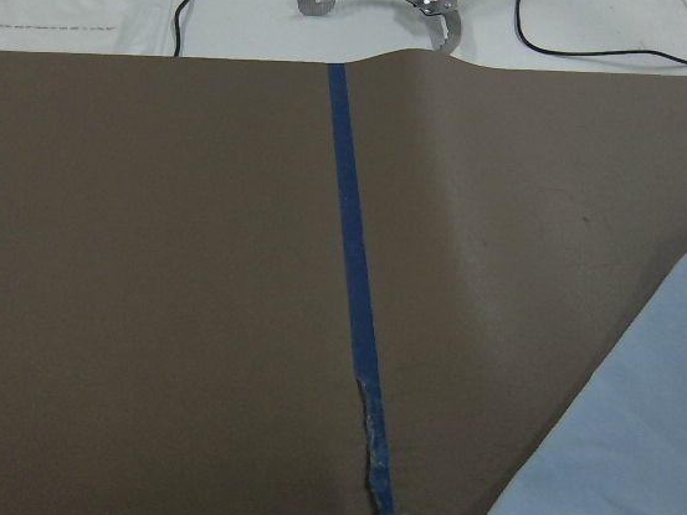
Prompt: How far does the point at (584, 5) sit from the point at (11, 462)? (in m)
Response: 0.642 metres

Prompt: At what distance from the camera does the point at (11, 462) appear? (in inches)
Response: 8.0 inches

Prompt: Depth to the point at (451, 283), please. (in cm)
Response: 26.4 centimetres

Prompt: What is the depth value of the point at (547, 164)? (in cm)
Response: 31.4 centimetres

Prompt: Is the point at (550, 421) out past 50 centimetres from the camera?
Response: nope

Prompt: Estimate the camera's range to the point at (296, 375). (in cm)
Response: 23.2 centimetres

